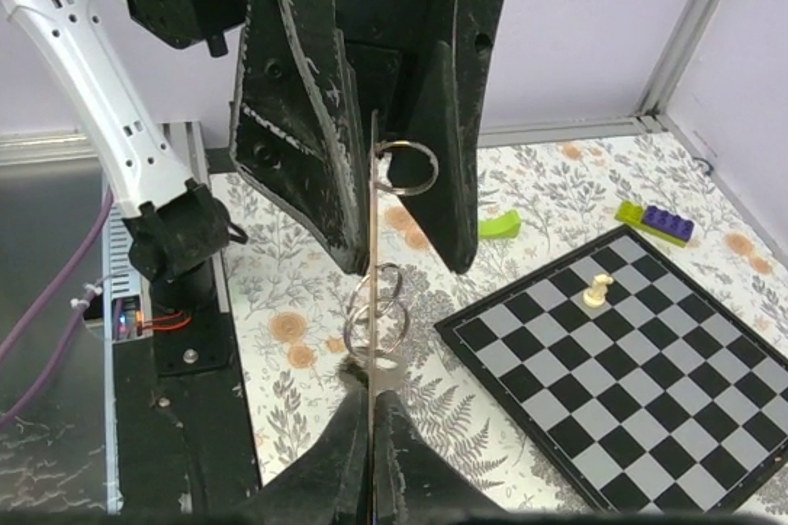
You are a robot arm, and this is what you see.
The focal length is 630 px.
the chessboard breadth ... 31 centimeters.
the chessboard distance to camera ... 64 centimeters.
